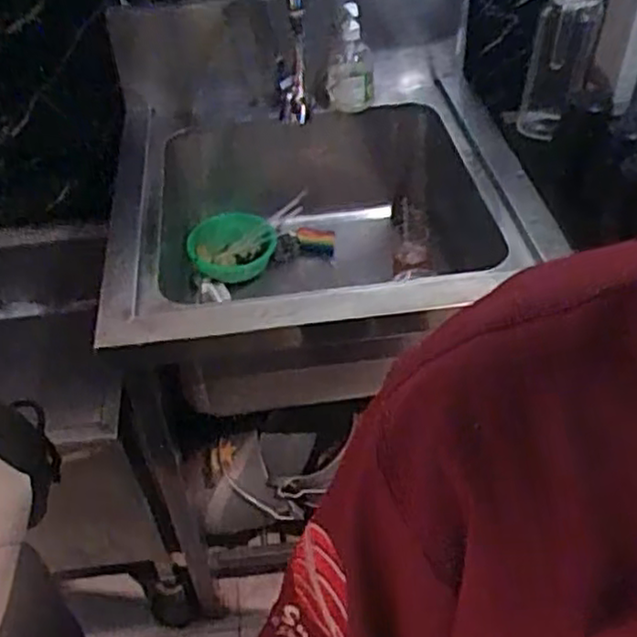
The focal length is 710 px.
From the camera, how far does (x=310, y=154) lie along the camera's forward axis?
140.6cm

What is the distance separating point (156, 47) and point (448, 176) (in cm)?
59.2

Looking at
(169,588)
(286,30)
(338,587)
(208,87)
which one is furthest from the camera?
(169,588)

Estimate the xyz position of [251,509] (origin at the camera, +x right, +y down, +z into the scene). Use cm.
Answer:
(-12.2, 34.4, 127.9)

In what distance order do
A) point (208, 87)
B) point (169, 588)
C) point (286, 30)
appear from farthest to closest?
point (169, 588), point (208, 87), point (286, 30)

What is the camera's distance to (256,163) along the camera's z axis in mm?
1428

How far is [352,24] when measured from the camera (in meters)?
1.241

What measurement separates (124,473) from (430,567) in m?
1.024

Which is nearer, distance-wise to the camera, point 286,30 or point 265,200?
point 286,30

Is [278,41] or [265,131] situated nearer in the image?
[278,41]

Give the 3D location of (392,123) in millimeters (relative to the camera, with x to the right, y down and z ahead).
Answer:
(134, -357, 1316)

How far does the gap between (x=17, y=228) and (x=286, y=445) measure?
73.4 cm

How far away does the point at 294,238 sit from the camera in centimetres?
142.1

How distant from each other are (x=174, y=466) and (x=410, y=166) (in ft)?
2.316

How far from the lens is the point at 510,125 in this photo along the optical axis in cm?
122.7

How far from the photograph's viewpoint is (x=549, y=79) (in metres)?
1.126

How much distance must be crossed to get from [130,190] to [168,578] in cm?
79.0

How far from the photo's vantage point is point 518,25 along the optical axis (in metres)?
1.332

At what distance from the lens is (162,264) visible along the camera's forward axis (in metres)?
1.424

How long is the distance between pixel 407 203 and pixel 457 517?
1.178 metres

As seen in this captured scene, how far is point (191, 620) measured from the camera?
1457 mm

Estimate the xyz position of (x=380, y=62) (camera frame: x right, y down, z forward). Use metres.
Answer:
(0.116, -0.482, 1.355)

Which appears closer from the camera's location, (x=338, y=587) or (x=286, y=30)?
(x=338, y=587)
